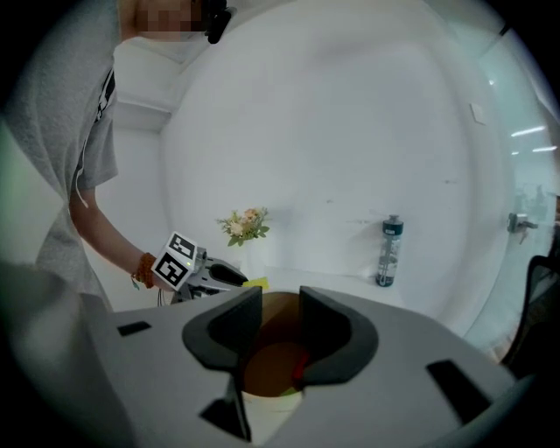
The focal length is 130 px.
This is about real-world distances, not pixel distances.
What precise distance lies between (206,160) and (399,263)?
1.112 meters

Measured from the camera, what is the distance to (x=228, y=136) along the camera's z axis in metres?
0.611

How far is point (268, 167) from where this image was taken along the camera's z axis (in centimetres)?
55.5

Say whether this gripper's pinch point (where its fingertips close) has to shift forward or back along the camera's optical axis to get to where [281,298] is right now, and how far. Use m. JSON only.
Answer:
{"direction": "forward", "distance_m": 0.126}

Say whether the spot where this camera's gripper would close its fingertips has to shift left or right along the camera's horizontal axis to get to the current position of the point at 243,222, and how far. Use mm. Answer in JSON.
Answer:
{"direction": "left", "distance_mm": 125}

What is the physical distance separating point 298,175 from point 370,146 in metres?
0.289

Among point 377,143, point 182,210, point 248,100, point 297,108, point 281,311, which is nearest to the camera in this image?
point 281,311

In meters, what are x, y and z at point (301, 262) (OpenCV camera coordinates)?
(0.099, 0.184, 0.584)

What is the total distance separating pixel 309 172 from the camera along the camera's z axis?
488mm

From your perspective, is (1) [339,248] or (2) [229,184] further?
(2) [229,184]

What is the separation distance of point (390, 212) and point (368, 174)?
156 mm

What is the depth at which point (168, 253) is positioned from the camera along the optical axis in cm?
18.0

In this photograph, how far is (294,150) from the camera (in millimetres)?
492

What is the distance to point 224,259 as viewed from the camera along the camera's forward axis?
828mm

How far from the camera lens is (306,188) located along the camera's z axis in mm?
506

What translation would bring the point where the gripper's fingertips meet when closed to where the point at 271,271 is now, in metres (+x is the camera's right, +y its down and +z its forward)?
(-0.033, 0.190, 0.511)

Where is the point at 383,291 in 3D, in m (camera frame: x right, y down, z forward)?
(0.372, 0.251, 0.368)

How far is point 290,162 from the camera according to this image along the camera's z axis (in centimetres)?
51.0

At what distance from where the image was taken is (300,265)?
1.931ft

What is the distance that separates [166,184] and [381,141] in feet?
5.297

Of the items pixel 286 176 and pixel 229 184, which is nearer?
pixel 286 176

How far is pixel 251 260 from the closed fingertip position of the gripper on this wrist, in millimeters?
432

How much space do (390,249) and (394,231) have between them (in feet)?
0.216

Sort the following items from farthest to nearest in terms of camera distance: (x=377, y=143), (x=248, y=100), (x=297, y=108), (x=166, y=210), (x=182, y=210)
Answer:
(x=166, y=210) → (x=182, y=210) → (x=248, y=100) → (x=297, y=108) → (x=377, y=143)

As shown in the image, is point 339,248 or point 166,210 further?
point 166,210

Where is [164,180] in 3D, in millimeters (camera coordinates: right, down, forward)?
(-1148, -411, 1042)

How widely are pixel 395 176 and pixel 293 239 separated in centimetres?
47.0
